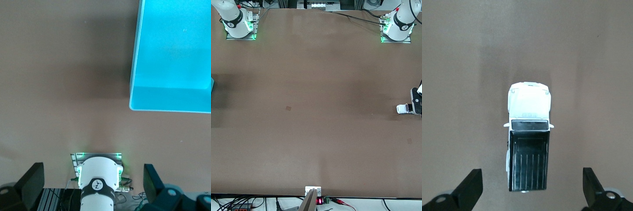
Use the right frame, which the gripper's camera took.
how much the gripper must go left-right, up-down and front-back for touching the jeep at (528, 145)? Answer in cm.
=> Left by 1cm / up by 2cm / forward by 2cm
